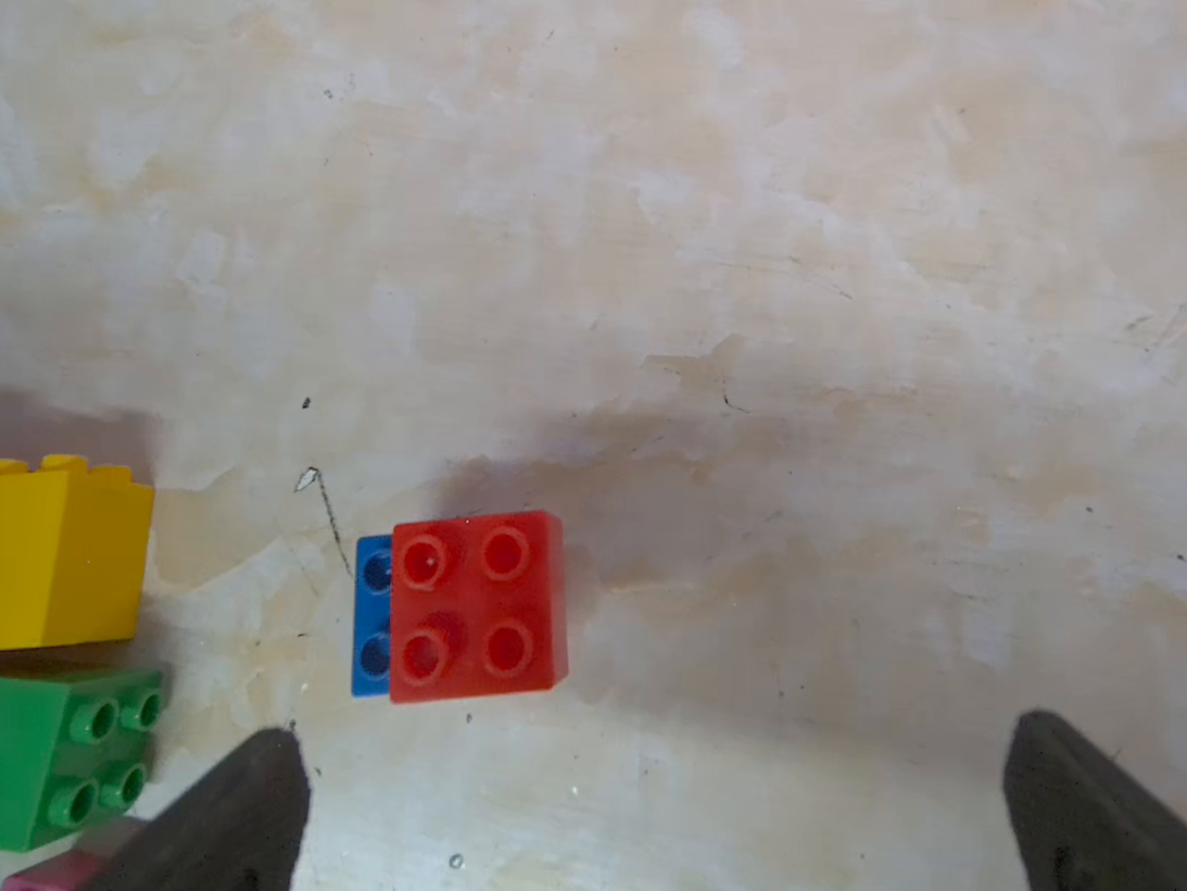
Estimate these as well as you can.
Input: Starting from the green brick seen at column 11, row 762, which way in the image do you go to reach the yellow brick seen at column 28, row 555: up or down?
A) up
B) down
Output: A
Input: Going by the photo, to move the red square to where the yellow brick seen at column 28, row 555 is, would you go right or left?
A) left
B) right
Output: A
Input: Is the red square narrow enough to fit between the fingers when they open to 2 inches?
A) No
B) Yes
Output: B
Input: In this photo, which way must the blue brick seen at column 371, row 616 travel vertically to reach the green brick seen at column 11, row 762: up or down?
A) up
B) down
Output: B
